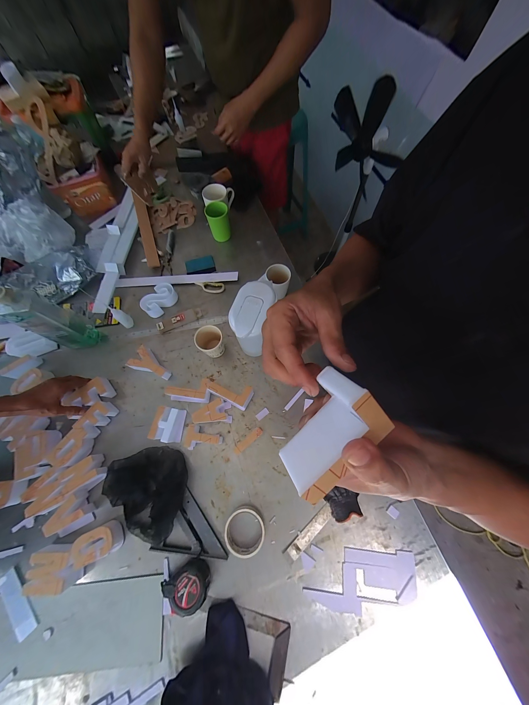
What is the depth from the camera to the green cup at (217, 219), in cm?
77.1
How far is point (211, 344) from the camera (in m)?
0.60
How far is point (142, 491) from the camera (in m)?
0.53
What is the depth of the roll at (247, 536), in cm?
50.0
